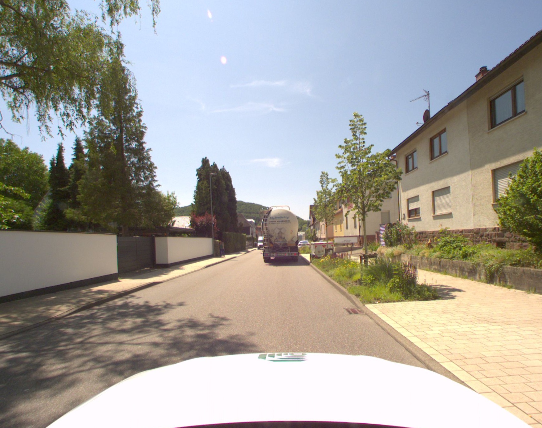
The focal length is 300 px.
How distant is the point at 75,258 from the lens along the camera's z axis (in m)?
10.0

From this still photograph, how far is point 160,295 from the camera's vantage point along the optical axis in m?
8.87

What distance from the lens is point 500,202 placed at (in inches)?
322

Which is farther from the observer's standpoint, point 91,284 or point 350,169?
point 91,284

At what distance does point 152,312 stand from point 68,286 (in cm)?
473

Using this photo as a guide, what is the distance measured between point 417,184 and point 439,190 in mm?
2289

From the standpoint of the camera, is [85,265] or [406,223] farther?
[406,223]

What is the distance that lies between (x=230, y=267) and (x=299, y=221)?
17.5ft

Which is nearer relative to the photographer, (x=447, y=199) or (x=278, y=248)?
(x=447, y=199)

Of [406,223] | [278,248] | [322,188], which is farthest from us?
[278,248]

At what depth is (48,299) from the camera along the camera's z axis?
7.86m

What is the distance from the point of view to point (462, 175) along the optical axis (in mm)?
13745

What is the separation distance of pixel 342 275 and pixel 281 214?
9.05 m

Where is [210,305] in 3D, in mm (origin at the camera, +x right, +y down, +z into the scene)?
(-1453, 2205, 7115)

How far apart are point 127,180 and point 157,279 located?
7.34 meters

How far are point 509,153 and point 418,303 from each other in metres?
8.24

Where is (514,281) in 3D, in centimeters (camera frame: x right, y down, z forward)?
(594, 164, 702)

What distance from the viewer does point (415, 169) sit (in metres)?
18.4

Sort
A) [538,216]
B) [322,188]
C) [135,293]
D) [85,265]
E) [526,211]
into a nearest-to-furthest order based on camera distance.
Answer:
[538,216], [526,211], [135,293], [85,265], [322,188]

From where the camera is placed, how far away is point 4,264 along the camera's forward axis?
744cm

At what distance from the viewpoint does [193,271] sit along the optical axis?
16.5m

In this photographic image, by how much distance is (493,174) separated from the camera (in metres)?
11.8

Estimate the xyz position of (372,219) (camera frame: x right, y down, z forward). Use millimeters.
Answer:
(10619, 656, 30991)
